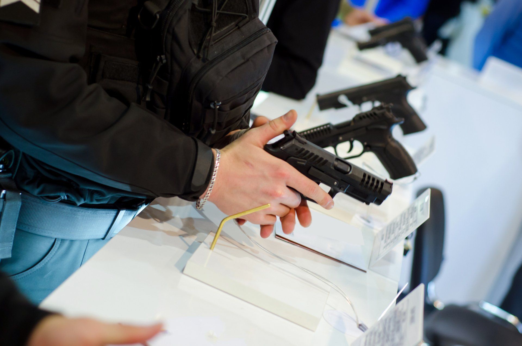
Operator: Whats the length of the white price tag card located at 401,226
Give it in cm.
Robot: roughly 14.0 cm
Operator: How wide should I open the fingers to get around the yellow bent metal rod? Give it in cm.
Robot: roughly 0.5 cm
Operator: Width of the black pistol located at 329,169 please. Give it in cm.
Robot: roughly 4.0 cm
